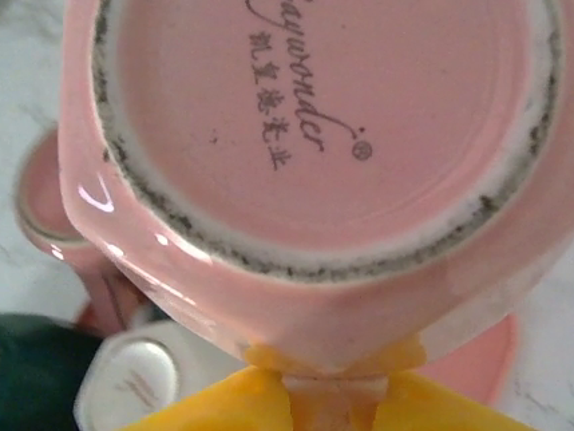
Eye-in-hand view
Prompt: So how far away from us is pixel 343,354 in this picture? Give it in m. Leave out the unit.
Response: 0.062

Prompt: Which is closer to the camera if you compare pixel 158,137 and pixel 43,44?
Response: pixel 158,137

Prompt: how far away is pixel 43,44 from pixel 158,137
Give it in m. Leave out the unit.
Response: 0.581

